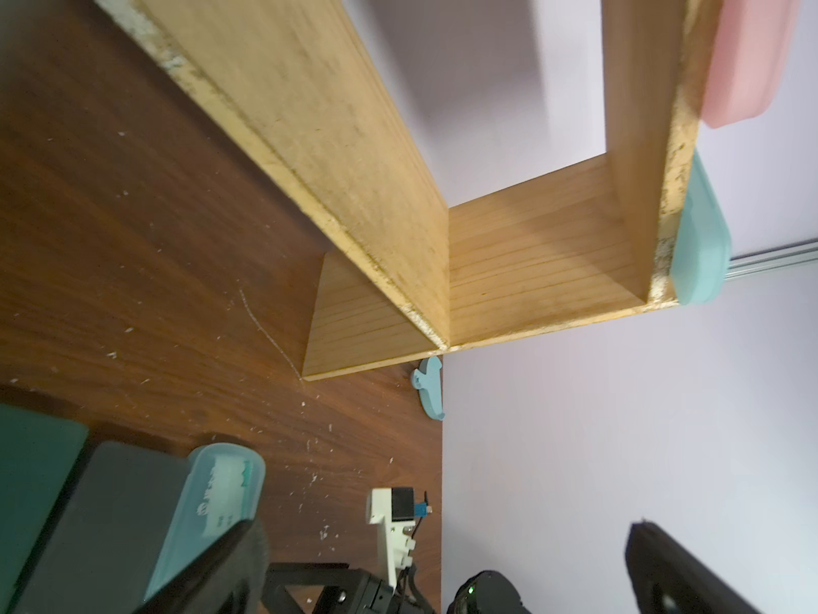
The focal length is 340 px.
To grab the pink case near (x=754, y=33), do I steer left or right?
right
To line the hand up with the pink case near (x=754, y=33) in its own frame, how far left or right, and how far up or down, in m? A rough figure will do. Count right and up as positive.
(0.11, 0.12)
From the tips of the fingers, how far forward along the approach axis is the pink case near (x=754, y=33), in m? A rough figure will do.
0.11
